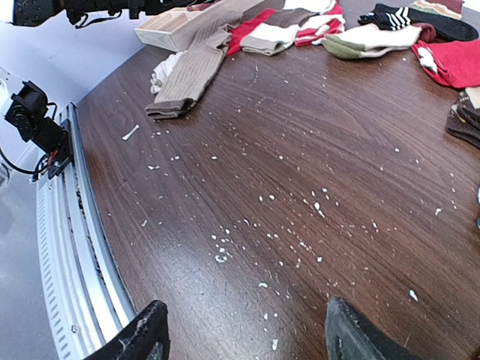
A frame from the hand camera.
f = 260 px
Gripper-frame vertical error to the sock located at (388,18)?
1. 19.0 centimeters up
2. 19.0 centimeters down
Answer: 1
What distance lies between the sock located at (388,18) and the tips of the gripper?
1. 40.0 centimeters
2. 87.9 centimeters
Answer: 1
